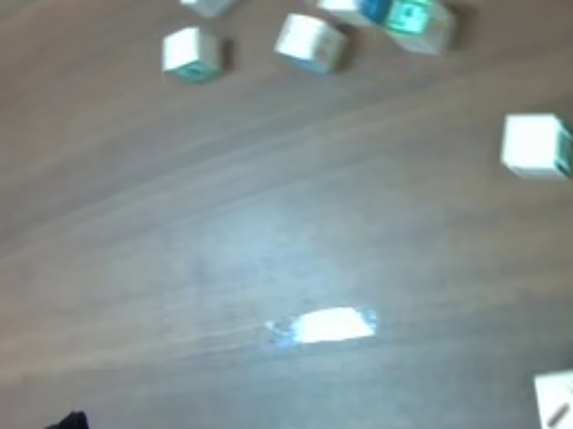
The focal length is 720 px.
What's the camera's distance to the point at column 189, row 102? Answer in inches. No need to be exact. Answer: The camera is 24 in from the point at column 189, row 102.
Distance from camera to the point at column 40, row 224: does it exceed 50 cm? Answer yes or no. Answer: yes
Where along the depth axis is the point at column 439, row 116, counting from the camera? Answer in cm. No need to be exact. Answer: That's 47 cm.
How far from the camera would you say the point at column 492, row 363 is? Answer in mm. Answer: Somewhere near 408 mm.
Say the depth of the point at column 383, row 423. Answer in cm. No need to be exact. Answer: Looks like 44 cm.
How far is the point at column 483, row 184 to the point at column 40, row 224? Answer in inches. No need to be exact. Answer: Approximately 17 in.
